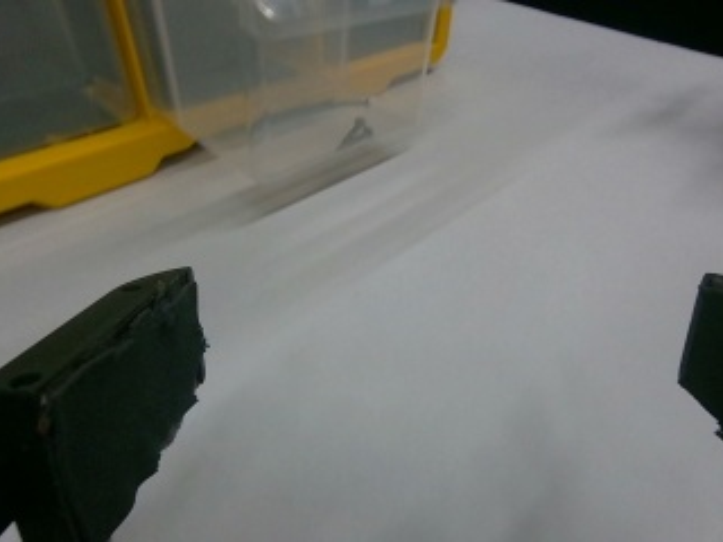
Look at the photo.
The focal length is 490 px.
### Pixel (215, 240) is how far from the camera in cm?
23.4 cm

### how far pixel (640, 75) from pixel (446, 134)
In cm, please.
24.5 cm

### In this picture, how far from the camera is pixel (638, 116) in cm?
36.5 cm

